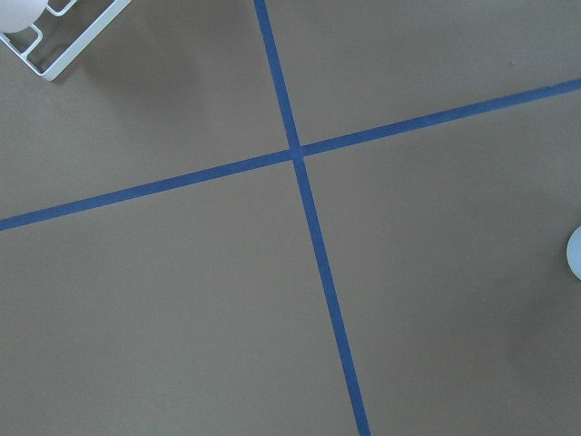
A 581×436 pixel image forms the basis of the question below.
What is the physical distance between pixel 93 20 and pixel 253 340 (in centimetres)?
32.6

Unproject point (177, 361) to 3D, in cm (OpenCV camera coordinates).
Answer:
(-10.1, 12.6, 37.6)

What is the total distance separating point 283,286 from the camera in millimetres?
375

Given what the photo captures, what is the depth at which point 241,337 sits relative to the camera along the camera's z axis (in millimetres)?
375

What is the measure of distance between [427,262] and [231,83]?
0.24 m

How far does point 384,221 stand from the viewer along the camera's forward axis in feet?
1.23

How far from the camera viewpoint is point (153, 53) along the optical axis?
1.265 feet

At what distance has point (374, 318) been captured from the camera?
37.2cm

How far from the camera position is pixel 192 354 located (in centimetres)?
37.5

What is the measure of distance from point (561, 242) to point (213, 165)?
1.031ft

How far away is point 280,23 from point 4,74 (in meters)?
0.26

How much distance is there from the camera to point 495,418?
0.37 m

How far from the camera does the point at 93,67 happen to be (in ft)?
1.27

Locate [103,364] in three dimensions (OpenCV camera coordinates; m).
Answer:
(-0.168, 0.129, 0.377)

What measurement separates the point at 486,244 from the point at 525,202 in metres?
0.05

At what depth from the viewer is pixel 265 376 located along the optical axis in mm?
373

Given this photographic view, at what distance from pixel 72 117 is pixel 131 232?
0.12 meters

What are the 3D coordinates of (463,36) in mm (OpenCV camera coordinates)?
(155, -165, 378)
